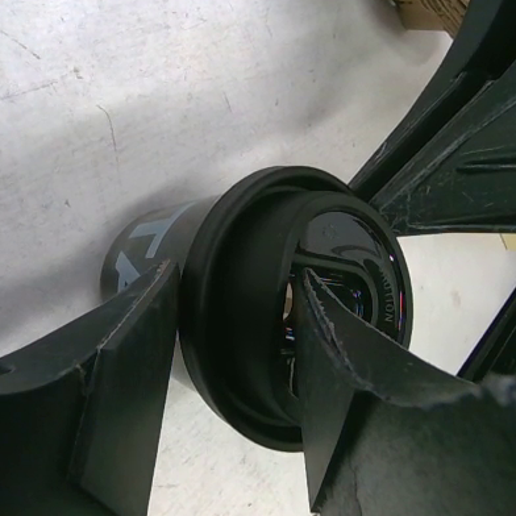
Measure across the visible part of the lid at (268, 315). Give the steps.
Actual span ~ 7.7 cm
Endpoints: (196, 386), (376, 211)
Apparent span = sqrt((376 - 196)**2 + (386 - 211)**2) = 251 px
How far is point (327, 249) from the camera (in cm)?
15.7
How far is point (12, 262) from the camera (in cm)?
19.2
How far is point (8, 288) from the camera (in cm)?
19.1
